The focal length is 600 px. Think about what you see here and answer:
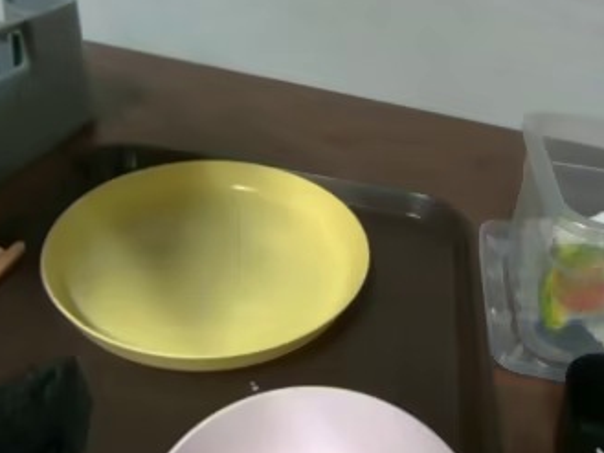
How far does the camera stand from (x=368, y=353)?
0.324 meters

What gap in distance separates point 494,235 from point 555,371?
11.9 cm

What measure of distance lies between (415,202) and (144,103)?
0.909ft

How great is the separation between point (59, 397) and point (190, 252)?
28.8 cm

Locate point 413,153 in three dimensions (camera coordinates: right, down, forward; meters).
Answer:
(0.101, -0.066, 0.524)

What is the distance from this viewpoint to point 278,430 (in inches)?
9.41

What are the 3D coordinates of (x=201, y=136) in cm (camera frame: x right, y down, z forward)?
(-8.4, -7.8, 51.8)

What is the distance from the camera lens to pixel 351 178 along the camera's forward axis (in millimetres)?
478

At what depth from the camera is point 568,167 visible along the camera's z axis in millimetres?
368

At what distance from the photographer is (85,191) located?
43.1 centimetres

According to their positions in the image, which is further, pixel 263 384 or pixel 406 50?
pixel 406 50

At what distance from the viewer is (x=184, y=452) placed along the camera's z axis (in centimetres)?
22.1

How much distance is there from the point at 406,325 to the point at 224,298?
105mm

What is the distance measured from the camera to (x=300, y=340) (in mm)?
310

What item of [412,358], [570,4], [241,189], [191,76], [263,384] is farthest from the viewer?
[191,76]

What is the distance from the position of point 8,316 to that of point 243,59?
15.31 inches

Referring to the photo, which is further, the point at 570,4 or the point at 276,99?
the point at 276,99

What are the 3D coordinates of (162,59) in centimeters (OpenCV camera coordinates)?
(-14.8, -18.1, 65.1)

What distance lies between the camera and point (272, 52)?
62.0 centimetres

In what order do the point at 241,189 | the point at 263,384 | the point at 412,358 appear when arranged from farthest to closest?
the point at 241,189 → the point at 412,358 → the point at 263,384

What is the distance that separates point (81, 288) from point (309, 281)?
12.6 cm

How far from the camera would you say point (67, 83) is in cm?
48.5

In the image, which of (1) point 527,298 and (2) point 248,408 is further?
(1) point 527,298
